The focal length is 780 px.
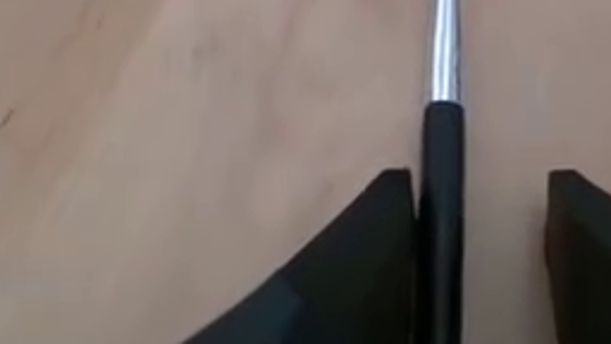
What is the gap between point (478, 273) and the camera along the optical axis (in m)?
0.09

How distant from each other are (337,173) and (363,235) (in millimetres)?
17

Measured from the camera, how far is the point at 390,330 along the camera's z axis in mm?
83

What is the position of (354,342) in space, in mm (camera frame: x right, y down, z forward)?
(4, 14, 66)

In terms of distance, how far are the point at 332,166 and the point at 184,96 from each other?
0.075ft

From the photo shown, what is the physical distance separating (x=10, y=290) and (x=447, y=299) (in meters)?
0.05

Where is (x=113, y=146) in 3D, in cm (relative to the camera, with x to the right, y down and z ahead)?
(-2.5, -0.4, 10.6)

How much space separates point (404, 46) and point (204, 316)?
43mm

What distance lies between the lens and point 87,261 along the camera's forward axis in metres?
0.10

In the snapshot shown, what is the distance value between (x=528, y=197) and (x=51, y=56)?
69 mm

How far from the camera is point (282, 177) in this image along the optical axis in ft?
0.33

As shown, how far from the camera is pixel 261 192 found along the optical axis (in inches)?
3.95

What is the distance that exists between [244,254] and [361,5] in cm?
3.8

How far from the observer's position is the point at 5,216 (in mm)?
105

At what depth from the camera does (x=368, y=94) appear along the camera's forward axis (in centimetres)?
10.3

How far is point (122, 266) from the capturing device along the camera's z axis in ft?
0.33

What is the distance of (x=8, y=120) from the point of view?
0.11 meters

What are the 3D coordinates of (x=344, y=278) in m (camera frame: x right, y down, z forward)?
(0.004, 0.010, 0.076)
